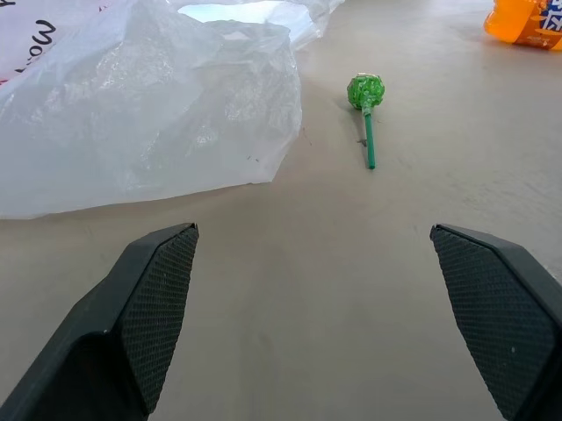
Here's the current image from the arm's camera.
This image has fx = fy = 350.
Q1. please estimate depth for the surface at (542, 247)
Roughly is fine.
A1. About 14 centimetres.

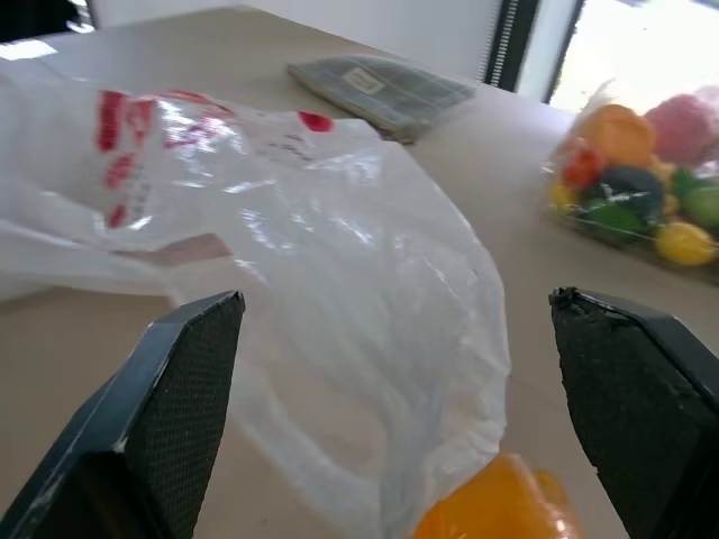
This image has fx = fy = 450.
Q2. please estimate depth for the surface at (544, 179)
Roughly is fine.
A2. About 37 centimetres.

